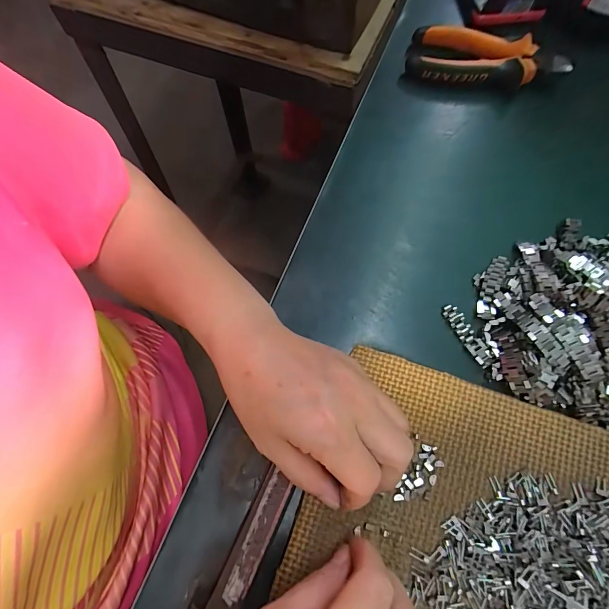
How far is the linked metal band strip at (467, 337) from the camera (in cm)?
26.6
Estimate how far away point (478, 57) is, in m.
0.324
